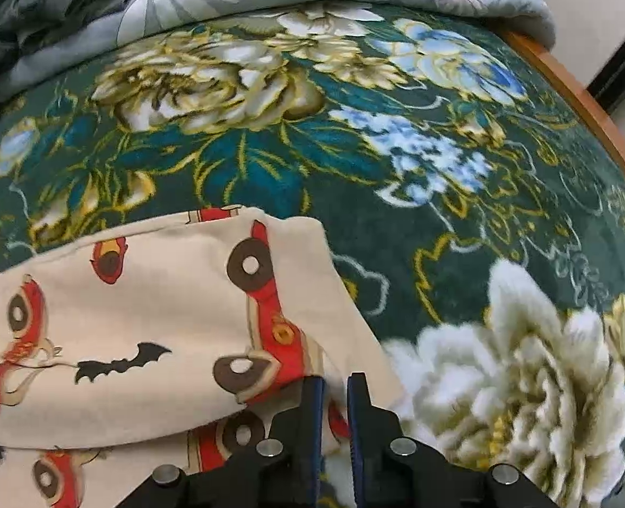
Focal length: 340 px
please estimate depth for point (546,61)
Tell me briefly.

Around 42.4 cm.

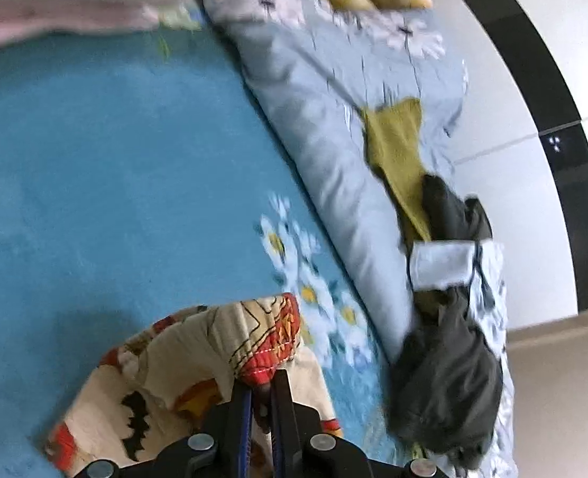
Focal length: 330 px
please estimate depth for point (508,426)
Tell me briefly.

Around 85.7 cm.

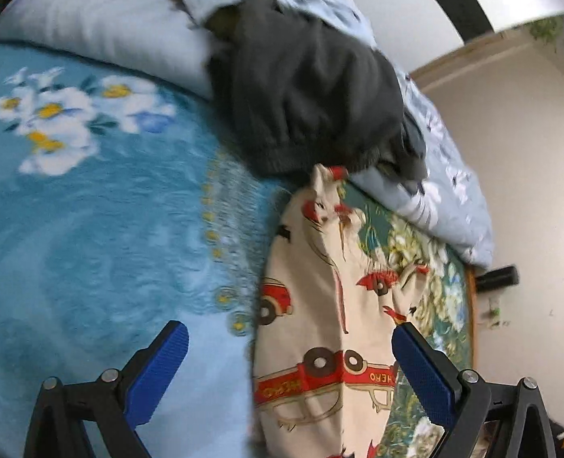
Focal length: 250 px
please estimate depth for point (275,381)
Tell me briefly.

Around 17.2 cm.

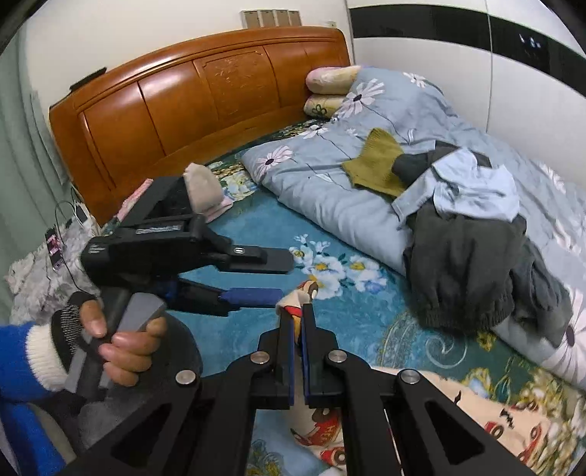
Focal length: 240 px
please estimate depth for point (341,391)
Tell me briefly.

Around 6.4 cm.

